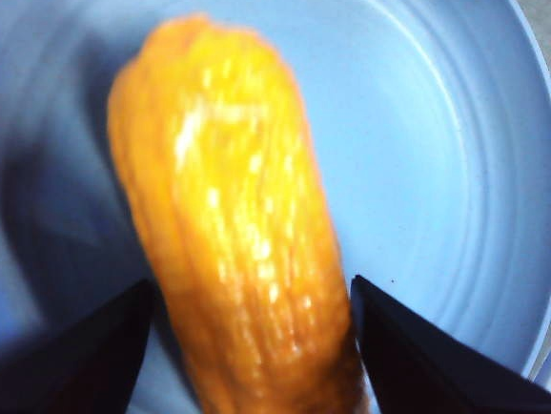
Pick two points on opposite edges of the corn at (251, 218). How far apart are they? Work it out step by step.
Actual size ≈ 4.3 cm
Edges: (143, 246), (325, 200)
Apparent size = sqrt((325 - 143)^2 + (246 - 200)^2) = 188 px
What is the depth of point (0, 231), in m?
0.10
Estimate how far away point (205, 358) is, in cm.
9.6
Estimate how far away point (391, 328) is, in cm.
9.3
